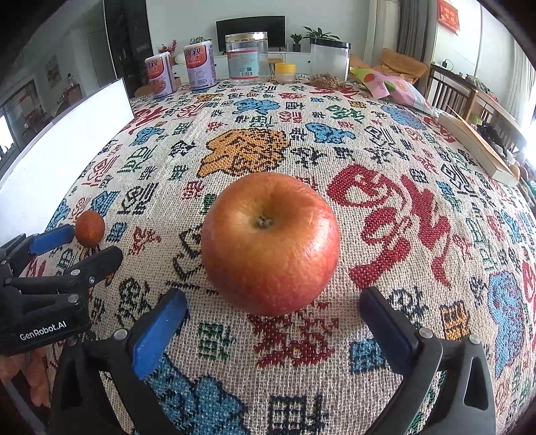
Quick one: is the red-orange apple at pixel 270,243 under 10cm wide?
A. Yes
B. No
A.
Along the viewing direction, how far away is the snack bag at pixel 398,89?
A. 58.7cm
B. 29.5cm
B.
